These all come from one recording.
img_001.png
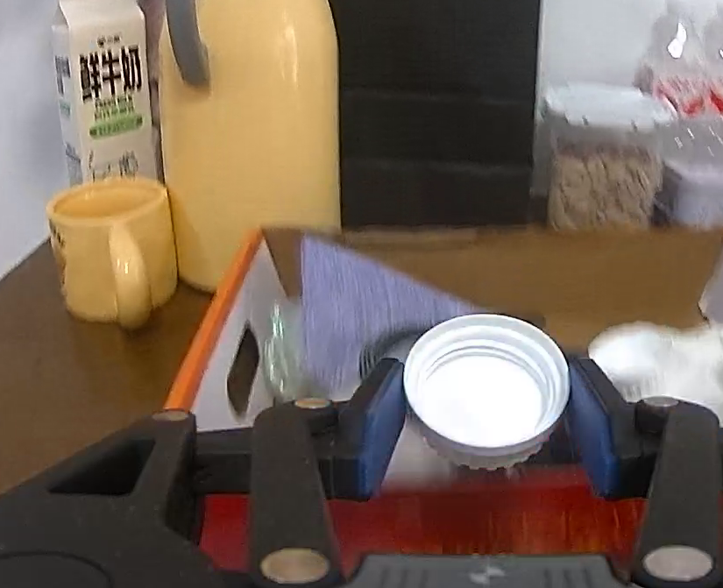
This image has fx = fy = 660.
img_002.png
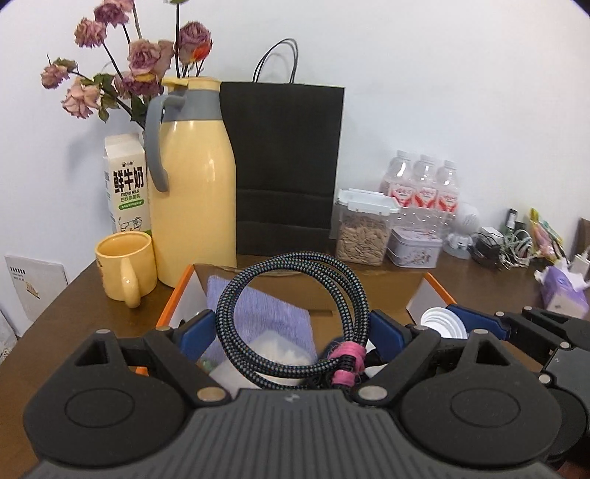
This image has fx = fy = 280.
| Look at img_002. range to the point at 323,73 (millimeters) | 503 |
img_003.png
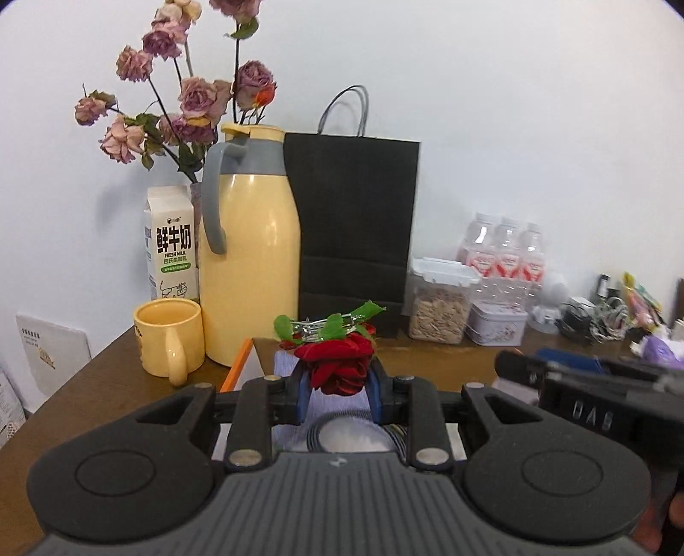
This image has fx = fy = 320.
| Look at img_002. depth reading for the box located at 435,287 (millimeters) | 337 |
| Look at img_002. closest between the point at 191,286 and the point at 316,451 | point at 316,451 |
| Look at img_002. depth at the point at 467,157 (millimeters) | 576 |
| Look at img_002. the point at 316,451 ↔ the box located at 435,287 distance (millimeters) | 351 |
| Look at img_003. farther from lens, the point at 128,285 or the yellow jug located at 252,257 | point at 128,285 |
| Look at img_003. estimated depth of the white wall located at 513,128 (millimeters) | 541 |
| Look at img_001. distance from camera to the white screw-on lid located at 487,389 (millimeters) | 145 |
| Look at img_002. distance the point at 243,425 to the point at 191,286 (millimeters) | 296 |
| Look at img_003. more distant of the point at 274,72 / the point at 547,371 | point at 274,72 |
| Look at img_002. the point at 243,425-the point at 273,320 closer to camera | point at 243,425 |
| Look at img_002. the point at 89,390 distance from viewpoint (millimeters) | 49 |
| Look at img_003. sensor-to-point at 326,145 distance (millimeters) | 476 |
